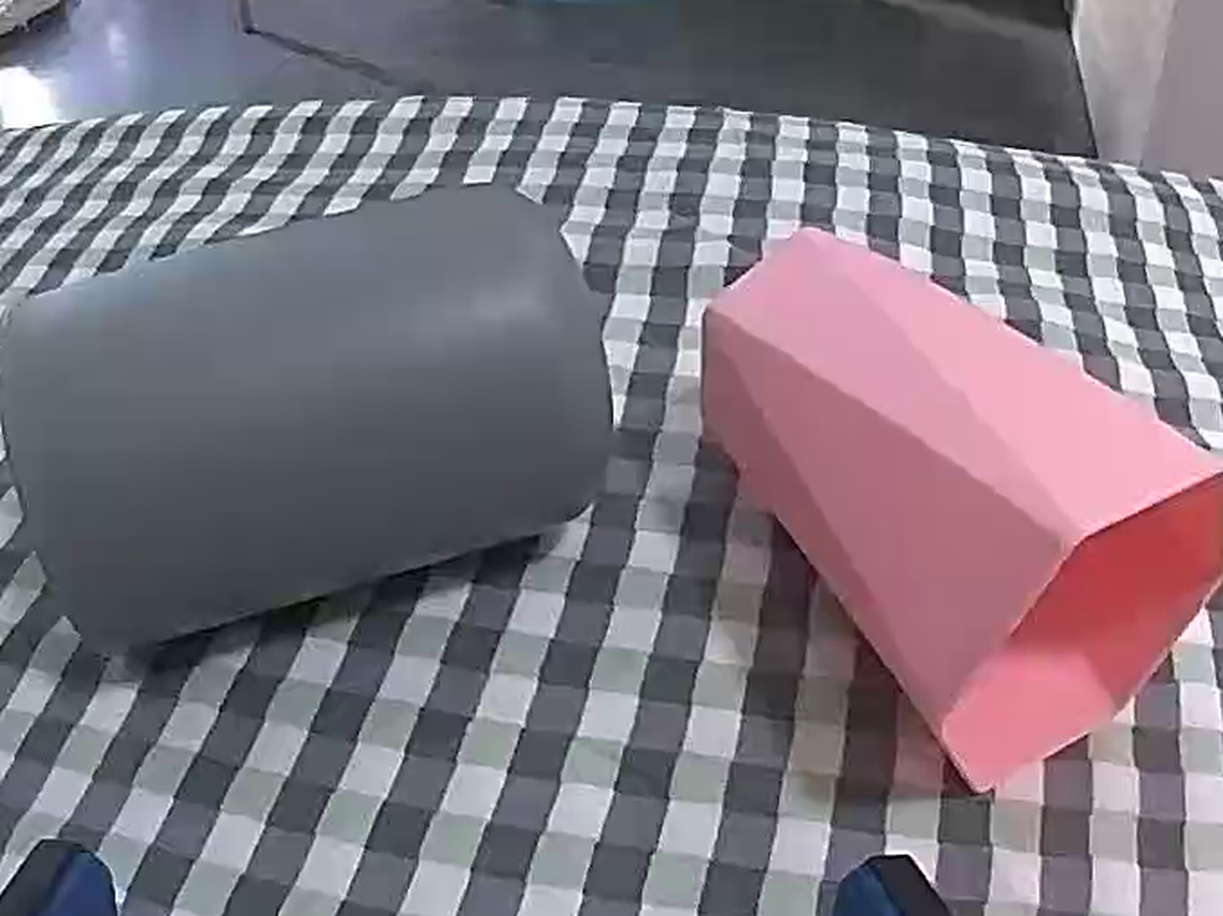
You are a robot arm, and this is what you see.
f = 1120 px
<question>Suppose the robot picks up the pink faceted cup at (973, 498), then the grey cup at (298, 413). Which way does its hand move between the picks, left or right?</question>
<answer>left</answer>
<question>Pushing the grey cup at (298, 413) leftward: does that bring it nearer the image centre?</question>
<answer>no</answer>
